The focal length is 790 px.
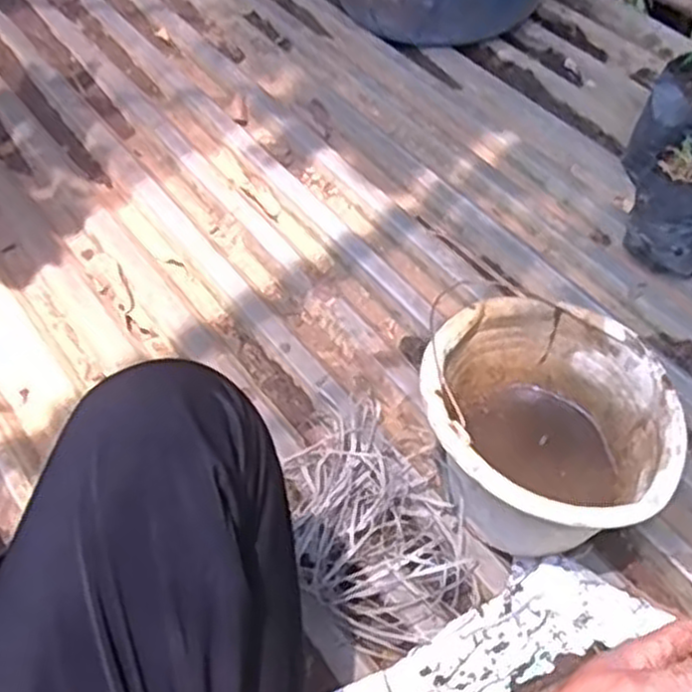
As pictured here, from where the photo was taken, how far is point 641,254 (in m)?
0.997

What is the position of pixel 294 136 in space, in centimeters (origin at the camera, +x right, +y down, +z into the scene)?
(-7.6, -31.7, 122.9)

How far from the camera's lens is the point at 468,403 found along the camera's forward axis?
2.656ft

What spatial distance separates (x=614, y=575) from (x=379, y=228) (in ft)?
1.849

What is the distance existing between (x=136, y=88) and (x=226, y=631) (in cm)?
110.5

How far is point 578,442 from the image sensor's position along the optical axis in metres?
0.786

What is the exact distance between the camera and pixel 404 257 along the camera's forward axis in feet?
3.505

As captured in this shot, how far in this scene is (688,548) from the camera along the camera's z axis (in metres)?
0.756

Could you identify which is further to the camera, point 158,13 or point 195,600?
point 158,13

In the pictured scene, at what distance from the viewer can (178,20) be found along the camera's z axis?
55.96 inches

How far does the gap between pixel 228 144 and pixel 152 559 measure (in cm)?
90.5

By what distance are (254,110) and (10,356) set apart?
53.4cm

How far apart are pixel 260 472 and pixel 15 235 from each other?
2.537 ft

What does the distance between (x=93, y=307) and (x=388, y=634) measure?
1.873 ft

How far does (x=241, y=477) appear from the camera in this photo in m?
0.465

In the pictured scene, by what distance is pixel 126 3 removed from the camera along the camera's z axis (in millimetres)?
1462

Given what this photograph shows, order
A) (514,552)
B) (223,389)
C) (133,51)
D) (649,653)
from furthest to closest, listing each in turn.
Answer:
(133,51) > (514,552) > (223,389) > (649,653)

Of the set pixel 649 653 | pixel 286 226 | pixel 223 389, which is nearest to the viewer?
pixel 649 653

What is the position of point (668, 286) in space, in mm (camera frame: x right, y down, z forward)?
(422, -77, 1003)

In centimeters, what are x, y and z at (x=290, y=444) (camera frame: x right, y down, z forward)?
(-6.0, 11.0, 87.6)

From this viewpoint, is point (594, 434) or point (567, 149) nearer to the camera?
point (594, 434)

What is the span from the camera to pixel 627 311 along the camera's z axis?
0.985 metres

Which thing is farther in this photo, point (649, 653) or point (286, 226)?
point (286, 226)
